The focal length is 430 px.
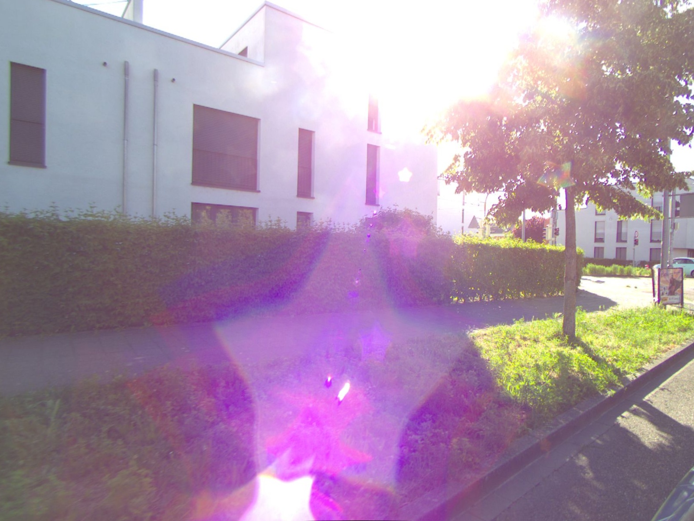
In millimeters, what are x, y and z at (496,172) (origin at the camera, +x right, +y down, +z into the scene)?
(2221, -1252, 6279)

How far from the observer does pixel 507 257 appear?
11.6m

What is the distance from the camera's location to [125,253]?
6.50 meters

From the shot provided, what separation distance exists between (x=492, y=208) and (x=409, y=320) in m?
2.48

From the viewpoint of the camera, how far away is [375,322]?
301 inches

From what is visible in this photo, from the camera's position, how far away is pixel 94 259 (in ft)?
20.6

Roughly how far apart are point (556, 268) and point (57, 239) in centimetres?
1291

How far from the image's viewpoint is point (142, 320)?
22.5 ft

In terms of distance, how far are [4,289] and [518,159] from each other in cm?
711

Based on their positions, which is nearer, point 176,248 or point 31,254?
point 31,254

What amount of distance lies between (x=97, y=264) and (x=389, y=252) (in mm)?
5438

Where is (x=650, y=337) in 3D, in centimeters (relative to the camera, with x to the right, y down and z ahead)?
(501, 122, 697)

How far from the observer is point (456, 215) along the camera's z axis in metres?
69.4

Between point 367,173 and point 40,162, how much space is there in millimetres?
10460

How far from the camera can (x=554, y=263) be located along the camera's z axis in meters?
13.3

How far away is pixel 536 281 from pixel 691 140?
7.42m

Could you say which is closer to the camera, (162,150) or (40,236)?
(40,236)

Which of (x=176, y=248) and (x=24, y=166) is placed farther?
(x=24, y=166)

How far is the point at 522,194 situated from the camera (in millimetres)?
7411

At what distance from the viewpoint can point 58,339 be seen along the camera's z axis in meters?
5.65

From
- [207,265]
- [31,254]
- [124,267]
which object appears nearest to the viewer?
[31,254]

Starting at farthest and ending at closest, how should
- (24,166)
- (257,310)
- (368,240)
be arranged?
(24,166) > (368,240) > (257,310)

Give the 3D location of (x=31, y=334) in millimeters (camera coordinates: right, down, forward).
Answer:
(-4310, 970, 6051)
